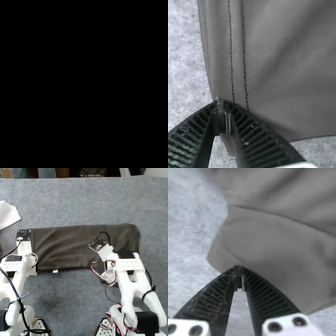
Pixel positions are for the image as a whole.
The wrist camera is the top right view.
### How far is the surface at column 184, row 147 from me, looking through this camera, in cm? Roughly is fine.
9 cm

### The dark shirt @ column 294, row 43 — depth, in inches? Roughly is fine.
4 in

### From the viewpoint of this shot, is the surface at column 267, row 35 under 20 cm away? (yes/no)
yes

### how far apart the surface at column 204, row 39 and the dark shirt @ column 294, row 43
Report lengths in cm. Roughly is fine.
5 cm

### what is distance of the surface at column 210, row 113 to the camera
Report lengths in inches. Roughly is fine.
4 in

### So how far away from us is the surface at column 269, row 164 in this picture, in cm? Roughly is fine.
8 cm

